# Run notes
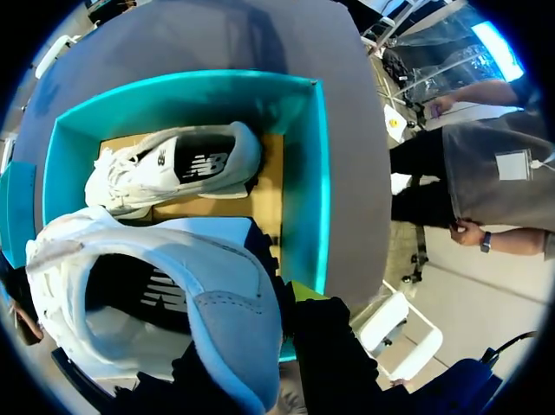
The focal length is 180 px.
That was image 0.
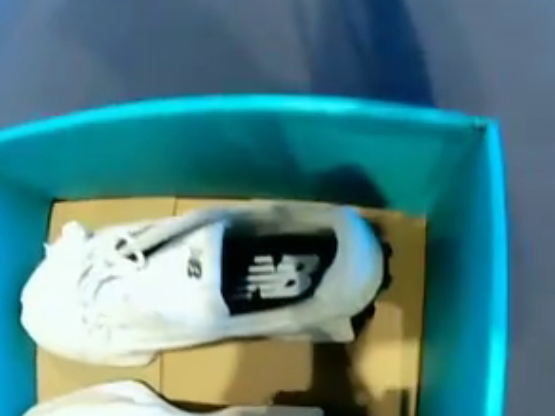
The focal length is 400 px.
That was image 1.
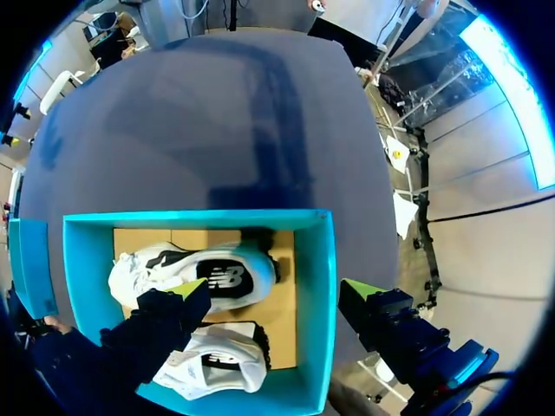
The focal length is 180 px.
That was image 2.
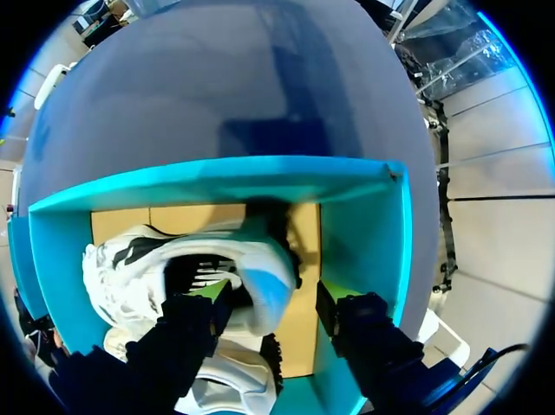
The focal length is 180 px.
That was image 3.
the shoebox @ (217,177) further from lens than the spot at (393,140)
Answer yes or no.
No
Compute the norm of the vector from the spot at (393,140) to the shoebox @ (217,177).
26.7cm
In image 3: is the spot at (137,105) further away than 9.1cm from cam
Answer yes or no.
Yes
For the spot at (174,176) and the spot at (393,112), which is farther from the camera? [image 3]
The spot at (393,112)
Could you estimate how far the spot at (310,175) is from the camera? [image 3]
7.4cm
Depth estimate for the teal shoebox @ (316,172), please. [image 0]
16.0cm
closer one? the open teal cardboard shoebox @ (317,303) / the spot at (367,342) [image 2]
The spot at (367,342)
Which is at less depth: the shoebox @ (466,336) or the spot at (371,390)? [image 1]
The shoebox @ (466,336)
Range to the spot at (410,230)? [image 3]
7.2cm
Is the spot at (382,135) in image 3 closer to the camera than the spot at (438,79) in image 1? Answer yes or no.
Yes
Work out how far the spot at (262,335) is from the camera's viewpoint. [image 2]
26.5cm
